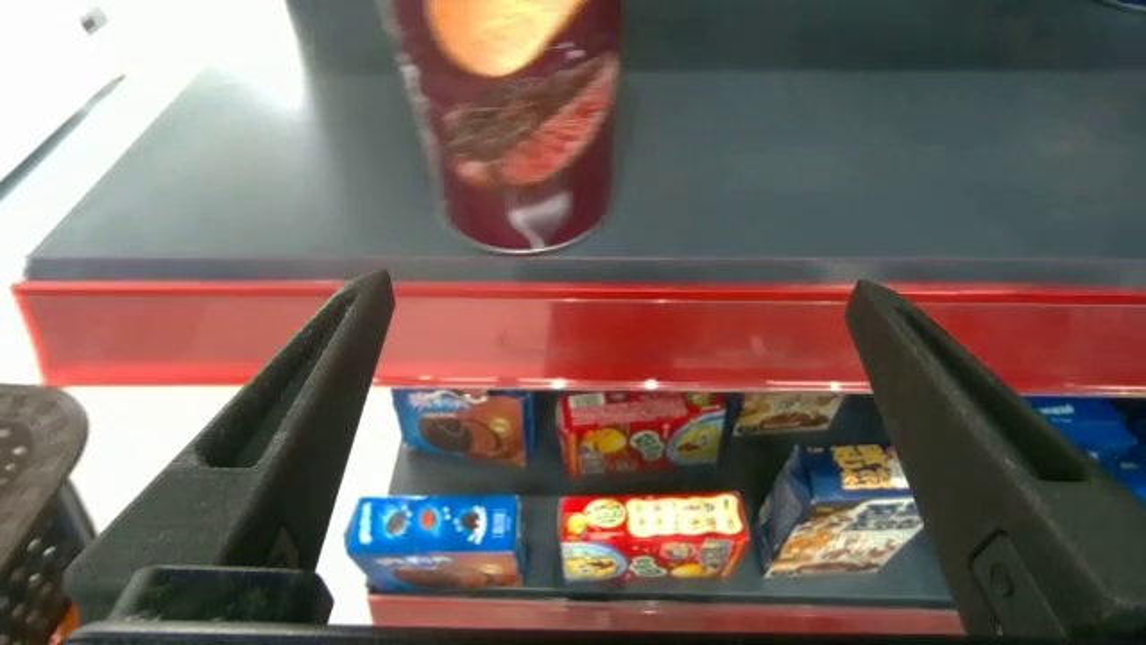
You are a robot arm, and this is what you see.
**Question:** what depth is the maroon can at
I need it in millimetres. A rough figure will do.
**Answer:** 140 mm

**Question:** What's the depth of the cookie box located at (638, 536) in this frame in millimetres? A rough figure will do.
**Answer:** 413 mm

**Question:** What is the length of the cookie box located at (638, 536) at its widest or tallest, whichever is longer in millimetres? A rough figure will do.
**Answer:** 133 mm

